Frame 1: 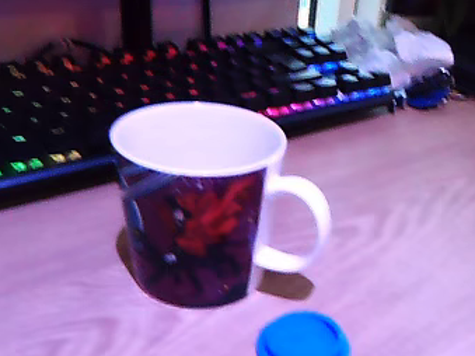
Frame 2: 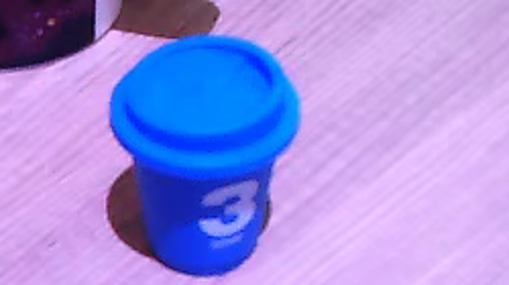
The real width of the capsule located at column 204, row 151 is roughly 33 mm.
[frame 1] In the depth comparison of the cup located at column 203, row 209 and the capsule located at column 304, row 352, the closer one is the capsule.
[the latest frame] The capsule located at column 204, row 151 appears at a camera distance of 168 mm.
